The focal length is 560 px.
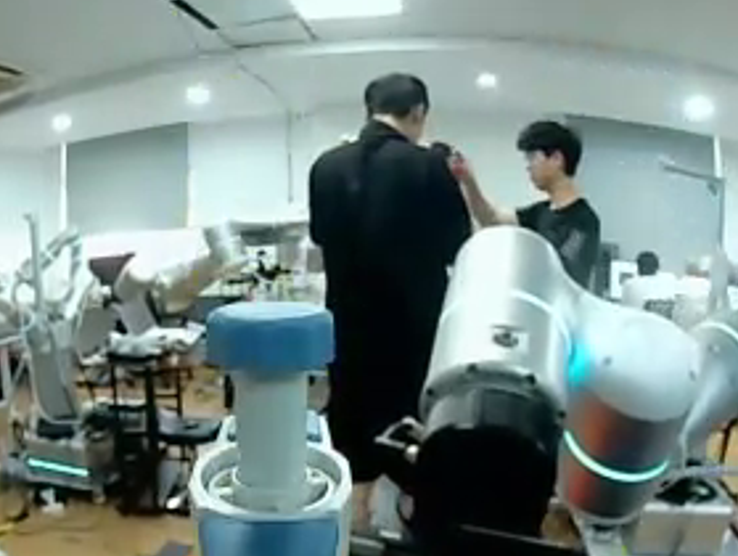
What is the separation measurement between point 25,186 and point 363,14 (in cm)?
433.8

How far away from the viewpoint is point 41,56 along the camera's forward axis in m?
3.14

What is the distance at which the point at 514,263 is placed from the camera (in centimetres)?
41.2

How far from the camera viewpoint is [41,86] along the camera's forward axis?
12.210ft

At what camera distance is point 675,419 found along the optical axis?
0.35 meters

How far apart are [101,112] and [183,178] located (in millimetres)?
1201

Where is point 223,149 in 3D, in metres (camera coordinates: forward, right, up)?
(5.529, -1.422, 1.351)

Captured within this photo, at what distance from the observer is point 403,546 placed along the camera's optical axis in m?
0.26

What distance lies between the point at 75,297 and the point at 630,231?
4.74m

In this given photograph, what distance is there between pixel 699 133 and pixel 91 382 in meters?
5.95

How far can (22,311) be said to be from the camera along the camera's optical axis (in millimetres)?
2377

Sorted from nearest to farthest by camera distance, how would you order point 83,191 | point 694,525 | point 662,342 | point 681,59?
1. point 662,342
2. point 694,525
3. point 681,59
4. point 83,191

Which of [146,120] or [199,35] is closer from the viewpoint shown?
[199,35]

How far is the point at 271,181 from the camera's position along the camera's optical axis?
17.932 ft

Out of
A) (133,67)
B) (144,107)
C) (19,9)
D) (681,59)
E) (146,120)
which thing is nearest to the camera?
(19,9)

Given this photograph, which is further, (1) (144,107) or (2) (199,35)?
(1) (144,107)

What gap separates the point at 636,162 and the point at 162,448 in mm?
4809

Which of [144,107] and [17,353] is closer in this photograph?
[17,353]

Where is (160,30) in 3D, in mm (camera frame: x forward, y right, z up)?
(3162, -1216, 1638)

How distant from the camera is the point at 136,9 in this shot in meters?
2.78

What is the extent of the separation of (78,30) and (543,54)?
9.518ft

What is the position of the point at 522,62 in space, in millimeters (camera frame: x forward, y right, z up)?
(3769, 1139, 1587)

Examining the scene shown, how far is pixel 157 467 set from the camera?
2536mm
